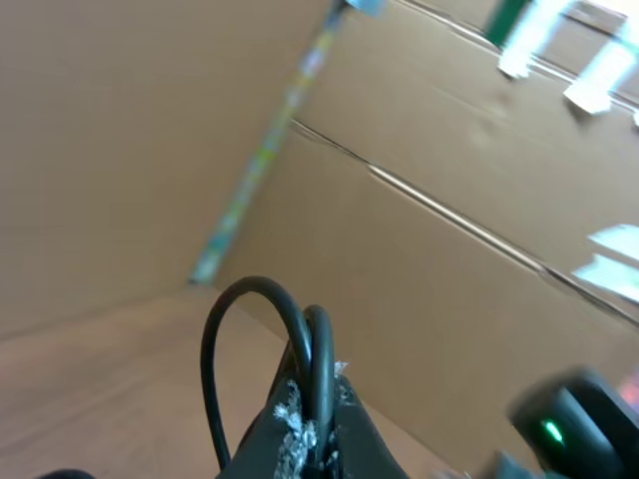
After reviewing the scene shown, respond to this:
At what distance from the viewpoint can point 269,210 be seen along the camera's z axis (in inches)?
38.49

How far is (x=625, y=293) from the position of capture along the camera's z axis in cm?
73.3

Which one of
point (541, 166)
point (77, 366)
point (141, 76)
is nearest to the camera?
point (141, 76)

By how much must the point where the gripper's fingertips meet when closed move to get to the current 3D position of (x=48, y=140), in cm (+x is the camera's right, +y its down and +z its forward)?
(-32.4, -15.2, 42.0)

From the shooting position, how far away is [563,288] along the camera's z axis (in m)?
0.768

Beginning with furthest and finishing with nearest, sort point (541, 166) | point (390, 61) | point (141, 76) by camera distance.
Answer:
point (390, 61) > point (541, 166) > point (141, 76)

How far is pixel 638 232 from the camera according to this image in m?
0.719

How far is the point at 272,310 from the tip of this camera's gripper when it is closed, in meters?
0.920

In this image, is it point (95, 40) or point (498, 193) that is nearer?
point (95, 40)

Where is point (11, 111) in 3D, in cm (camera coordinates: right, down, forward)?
(-33.0, -13.7, 46.1)

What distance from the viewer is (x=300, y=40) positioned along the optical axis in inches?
33.04

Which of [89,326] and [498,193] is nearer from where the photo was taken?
[89,326]

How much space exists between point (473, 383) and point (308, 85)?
69.3 centimetres

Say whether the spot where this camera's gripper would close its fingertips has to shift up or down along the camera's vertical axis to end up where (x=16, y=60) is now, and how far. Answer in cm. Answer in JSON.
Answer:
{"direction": "up", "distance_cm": 21.6}

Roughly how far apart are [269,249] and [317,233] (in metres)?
0.125

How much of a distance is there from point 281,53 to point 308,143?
7.40 inches

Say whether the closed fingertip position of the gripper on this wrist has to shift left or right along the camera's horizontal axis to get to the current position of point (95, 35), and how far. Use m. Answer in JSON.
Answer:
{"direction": "left", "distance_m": 0.257}

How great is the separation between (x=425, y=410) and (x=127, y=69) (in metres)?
0.807

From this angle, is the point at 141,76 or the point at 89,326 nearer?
the point at 141,76

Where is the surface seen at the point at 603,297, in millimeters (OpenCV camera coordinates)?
(497, 101, 746)

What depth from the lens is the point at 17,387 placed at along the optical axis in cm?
56.8

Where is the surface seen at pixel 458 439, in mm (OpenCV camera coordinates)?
(281, 405, 867)

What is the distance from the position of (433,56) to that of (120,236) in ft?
2.128

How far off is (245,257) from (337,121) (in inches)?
14.73

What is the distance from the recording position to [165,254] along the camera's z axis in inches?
33.77

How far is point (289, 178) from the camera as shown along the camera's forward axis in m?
0.950

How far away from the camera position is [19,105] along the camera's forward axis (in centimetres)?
46.5
